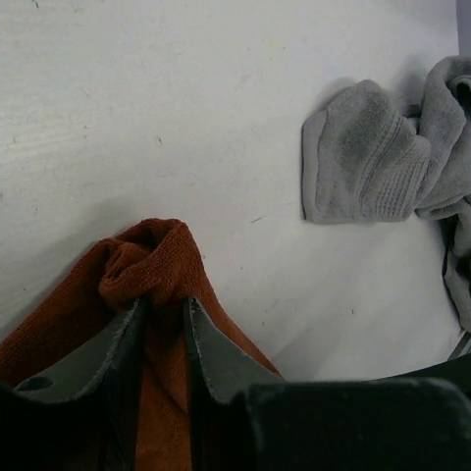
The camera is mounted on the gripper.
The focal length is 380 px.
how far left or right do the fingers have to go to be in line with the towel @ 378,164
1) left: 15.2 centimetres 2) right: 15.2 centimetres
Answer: 2
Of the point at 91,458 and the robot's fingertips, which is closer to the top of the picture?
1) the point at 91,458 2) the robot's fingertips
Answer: 2
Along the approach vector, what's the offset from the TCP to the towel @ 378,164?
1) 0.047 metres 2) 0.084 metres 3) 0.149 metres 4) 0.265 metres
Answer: 3
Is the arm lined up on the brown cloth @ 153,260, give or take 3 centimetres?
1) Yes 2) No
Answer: 1
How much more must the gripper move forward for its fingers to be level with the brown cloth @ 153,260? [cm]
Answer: 0.9 centimetres
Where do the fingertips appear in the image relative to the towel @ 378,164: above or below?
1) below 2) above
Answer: 1
